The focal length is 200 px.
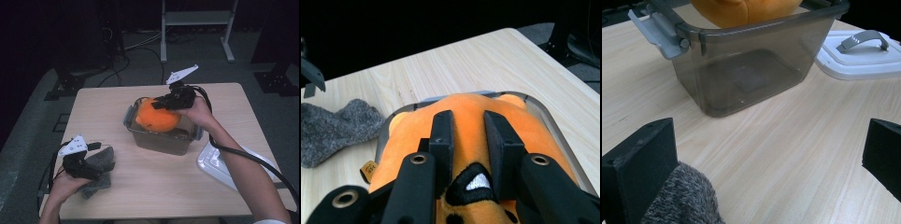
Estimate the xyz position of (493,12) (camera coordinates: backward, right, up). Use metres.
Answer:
(-1.159, 0.248, 0.569)

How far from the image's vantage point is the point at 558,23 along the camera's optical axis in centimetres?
136.3

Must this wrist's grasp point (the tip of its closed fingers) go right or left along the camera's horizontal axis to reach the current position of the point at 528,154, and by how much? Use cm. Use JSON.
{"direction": "right", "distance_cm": 2.0}

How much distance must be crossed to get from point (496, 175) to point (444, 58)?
0.428m

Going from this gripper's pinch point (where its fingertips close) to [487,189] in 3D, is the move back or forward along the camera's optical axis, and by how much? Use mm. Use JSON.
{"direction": "back", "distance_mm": 38}

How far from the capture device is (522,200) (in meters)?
0.067

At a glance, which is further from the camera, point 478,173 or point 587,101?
point 587,101

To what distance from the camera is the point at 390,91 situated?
415mm

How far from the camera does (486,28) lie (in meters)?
1.217

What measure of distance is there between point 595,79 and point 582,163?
1369mm

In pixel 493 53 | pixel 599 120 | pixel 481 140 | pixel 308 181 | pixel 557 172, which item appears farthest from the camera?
pixel 493 53

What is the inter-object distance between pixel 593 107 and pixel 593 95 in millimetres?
32

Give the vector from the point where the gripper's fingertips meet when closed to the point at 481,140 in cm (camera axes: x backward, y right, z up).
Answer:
(2.3, 0.6, -0.6)

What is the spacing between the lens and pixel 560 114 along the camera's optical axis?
35.2 cm

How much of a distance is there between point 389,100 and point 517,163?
36.1 cm

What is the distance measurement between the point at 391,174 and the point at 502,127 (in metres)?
0.050

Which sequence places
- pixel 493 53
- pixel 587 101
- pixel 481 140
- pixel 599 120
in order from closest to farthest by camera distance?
pixel 481 140
pixel 599 120
pixel 587 101
pixel 493 53

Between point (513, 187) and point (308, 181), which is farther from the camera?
point (308, 181)

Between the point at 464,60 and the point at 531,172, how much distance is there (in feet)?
1.398

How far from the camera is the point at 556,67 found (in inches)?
16.97

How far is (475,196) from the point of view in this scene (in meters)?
0.071

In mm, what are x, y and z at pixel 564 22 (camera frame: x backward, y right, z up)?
(-1331, 743, 585)

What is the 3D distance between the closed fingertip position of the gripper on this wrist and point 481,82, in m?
0.315

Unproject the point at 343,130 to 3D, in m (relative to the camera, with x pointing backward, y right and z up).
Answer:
(-0.300, -0.160, -0.029)

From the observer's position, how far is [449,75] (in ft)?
1.423

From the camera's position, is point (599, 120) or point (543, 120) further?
point (599, 120)

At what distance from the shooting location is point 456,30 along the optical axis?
1085 millimetres
